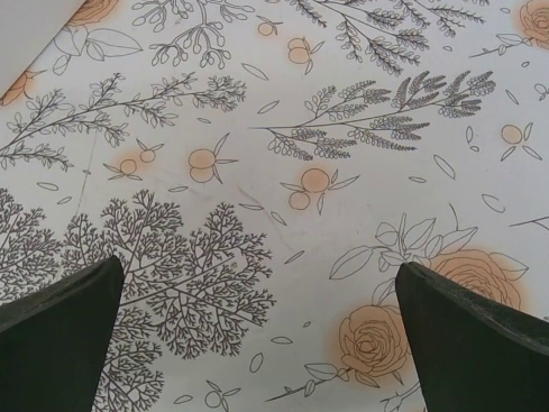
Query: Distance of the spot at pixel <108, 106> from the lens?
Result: About 18.8 cm from the camera.
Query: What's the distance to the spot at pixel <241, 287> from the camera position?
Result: It's 16.9 cm away.
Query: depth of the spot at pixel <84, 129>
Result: 18.4 cm or so.
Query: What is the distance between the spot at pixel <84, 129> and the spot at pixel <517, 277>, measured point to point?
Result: 18.7 cm or so.
